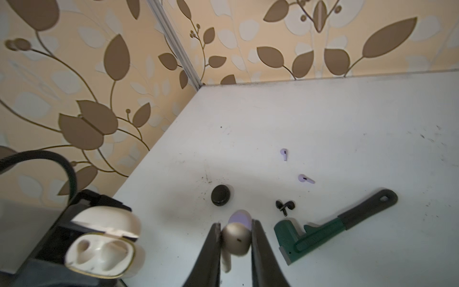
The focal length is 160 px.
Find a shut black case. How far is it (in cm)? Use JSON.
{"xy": [221, 196], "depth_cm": 38.9}
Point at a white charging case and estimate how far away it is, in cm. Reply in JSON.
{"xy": [99, 250], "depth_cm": 11.8}
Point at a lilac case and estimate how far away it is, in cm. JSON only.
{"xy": [239, 215], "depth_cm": 34.4}
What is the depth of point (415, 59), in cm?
44.3
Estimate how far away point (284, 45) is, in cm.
56.3
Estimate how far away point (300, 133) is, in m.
0.45
